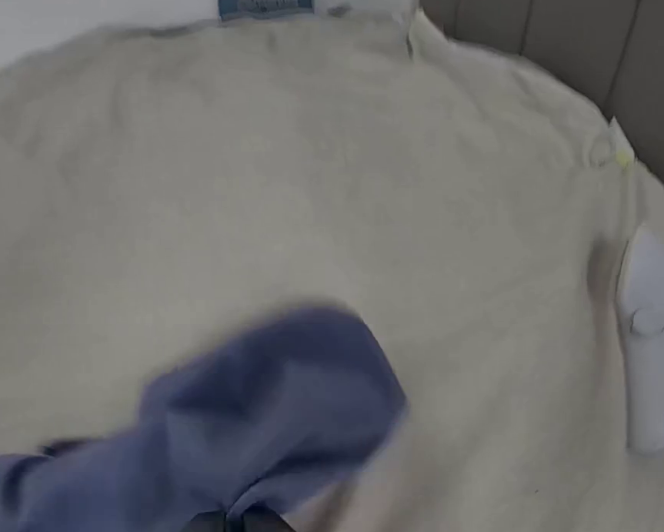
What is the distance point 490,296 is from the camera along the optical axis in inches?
9.42

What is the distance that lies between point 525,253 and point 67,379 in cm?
27.3

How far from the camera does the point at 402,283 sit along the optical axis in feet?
0.787

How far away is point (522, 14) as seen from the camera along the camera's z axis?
47.7 centimetres

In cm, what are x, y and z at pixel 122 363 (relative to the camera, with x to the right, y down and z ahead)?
(-10.0, 4.6, 18.9)

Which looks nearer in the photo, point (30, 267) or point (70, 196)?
point (30, 267)

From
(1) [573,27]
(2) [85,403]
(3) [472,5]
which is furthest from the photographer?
(3) [472,5]

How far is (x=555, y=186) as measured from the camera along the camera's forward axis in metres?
0.326

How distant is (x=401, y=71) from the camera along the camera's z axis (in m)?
0.464

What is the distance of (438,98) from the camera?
1.364 ft

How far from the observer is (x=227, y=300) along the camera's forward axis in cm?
22.2

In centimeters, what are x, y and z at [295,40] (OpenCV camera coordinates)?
(-3.8, -30.8, 55.2)

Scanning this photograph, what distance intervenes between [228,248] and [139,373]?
91 mm

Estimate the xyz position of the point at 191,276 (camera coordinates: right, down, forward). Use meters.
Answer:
(-0.076, 0.005, 0.231)

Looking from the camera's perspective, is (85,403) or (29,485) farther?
(85,403)

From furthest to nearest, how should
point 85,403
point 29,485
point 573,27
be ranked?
point 573,27 → point 85,403 → point 29,485

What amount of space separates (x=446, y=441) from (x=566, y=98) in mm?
395

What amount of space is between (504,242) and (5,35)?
888mm

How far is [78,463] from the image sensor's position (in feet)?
0.442

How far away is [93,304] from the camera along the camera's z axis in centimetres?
21.1

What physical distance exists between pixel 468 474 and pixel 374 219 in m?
0.160

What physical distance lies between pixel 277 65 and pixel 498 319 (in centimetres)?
37.7
